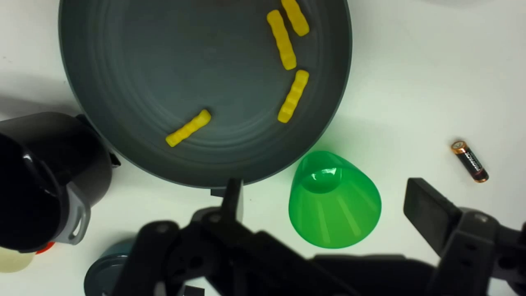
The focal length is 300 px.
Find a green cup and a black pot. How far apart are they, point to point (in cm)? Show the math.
Green cup: pixel (335, 204), depth ≈ 30.2 cm
Black pot: pixel (55, 169), depth ≈ 24.5 cm
Gap across the image ≈ 24.3 cm
Depth gap = 30.2 - 24.5 = 5.7 cm
Total distance = √(gap across the image² + depth gap²) = √(24.3² + 5.7²) = 25.0 cm
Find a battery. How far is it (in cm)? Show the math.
Position in the image: (461, 149)
Edges: (455, 142), (485, 181)
Span in the image = √((485 - 455)² + (181 - 142)²) = 49 px
Real span ≈ 5.2 cm
Distance from the camera = focal length · real span / span in the image = 300 · 5.2 / 49 = 31.8 cm
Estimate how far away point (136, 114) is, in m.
0.300
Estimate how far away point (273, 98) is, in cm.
29.5
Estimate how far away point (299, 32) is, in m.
0.269
